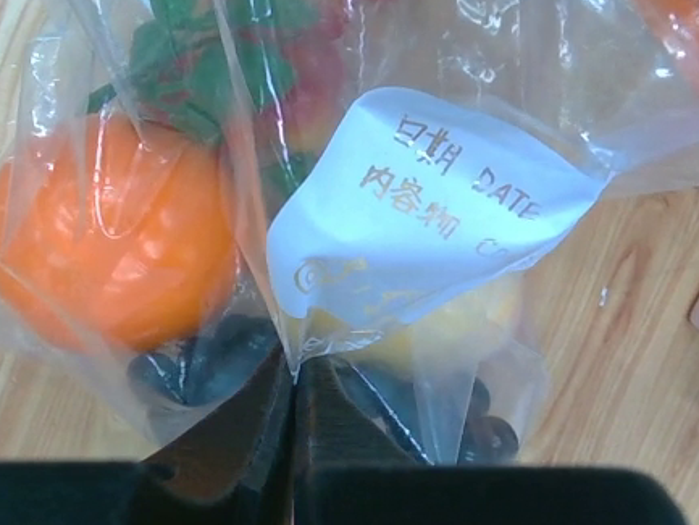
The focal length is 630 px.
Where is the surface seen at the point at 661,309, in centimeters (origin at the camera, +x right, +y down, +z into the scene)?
(15.6, 2.4, 32.0)

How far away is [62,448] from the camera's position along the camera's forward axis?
24.7 centimetres

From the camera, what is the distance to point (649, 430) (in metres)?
0.33

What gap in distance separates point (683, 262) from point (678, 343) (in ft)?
0.14

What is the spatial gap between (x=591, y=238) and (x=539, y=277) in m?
0.03

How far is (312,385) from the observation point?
0.368 feet

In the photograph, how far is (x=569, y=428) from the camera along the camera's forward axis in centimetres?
31.5

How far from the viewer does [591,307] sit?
12.11 inches

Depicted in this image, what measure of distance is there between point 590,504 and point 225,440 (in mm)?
63

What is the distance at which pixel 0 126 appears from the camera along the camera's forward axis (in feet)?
0.74

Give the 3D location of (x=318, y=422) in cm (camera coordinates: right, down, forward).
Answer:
(-0.5, 2.4, 9.4)

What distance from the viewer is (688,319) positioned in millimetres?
325

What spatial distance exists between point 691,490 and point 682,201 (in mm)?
159

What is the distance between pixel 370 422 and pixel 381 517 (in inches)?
2.54

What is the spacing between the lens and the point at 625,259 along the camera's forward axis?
309 millimetres

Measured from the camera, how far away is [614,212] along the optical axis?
302mm

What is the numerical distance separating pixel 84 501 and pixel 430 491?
18 millimetres

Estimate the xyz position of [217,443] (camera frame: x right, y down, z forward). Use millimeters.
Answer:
(-18, 25, 85)
